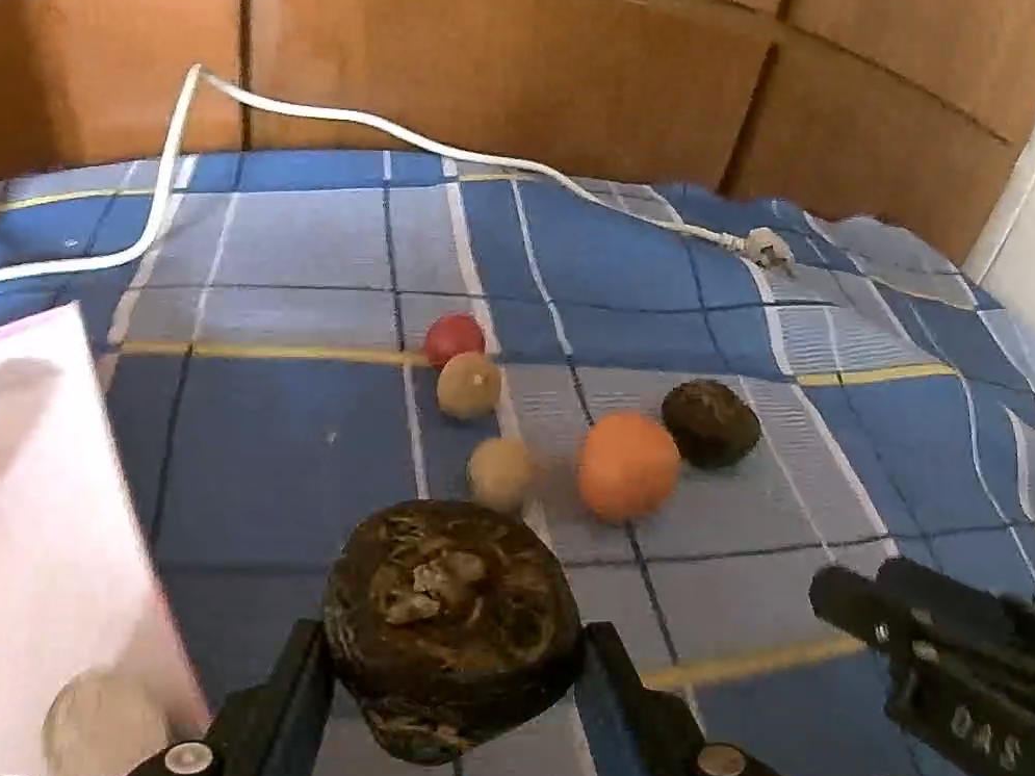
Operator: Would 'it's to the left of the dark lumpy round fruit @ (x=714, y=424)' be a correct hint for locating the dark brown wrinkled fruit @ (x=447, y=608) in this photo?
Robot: Yes
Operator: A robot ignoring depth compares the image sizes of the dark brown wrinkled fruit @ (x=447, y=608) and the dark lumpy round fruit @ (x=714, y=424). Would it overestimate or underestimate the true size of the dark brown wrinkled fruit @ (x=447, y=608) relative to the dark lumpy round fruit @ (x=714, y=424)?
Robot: Overestimate
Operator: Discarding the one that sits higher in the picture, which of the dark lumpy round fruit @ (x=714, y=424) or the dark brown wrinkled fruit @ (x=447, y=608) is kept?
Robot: The dark brown wrinkled fruit
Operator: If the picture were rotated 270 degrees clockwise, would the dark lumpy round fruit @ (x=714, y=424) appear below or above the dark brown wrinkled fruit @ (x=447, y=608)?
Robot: Above
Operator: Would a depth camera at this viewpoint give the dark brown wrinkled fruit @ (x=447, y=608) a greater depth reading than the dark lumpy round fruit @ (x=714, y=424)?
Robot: No
